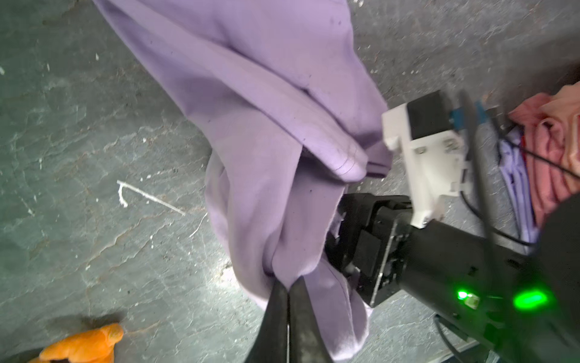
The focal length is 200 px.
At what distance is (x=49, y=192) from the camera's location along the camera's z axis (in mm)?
190

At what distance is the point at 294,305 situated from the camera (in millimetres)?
72

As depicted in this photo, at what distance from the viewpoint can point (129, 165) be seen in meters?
0.203

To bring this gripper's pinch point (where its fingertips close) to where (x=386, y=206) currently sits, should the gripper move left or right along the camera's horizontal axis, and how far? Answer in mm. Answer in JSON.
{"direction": "right", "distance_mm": 69}

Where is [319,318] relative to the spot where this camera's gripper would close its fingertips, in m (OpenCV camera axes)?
(0.016, 0.020, 0.012)

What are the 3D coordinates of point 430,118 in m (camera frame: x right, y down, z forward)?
(0.097, -0.036, 0.139)

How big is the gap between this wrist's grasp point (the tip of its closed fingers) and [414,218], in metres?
0.096

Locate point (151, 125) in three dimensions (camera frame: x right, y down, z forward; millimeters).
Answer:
(-140, -46, 204)

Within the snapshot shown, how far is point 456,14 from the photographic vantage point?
0.276 meters

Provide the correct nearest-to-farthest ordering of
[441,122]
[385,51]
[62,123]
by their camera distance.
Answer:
[441,122] → [62,123] → [385,51]

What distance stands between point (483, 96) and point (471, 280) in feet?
1.025

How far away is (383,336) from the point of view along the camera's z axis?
29.7 centimetres

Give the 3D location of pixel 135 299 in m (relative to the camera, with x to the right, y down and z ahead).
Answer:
(-0.164, 0.125, 0.216)

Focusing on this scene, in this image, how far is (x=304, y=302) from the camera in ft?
0.242

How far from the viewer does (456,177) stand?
0.137 metres

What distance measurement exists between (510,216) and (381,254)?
36.6cm

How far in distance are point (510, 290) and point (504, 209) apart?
33.5cm

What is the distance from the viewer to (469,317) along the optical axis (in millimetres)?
112

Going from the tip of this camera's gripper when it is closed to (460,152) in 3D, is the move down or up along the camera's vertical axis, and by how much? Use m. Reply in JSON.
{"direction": "up", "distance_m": 0.064}

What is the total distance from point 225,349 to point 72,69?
1.040 feet

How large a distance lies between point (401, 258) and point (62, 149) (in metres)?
0.304

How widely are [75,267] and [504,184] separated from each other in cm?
57.4

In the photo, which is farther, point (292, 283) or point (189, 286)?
point (189, 286)

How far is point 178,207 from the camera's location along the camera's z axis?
21.7 centimetres

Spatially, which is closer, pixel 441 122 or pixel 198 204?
pixel 441 122

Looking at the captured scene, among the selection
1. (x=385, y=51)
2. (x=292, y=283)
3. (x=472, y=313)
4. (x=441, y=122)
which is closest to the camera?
(x=292, y=283)

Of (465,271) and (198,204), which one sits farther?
(198,204)
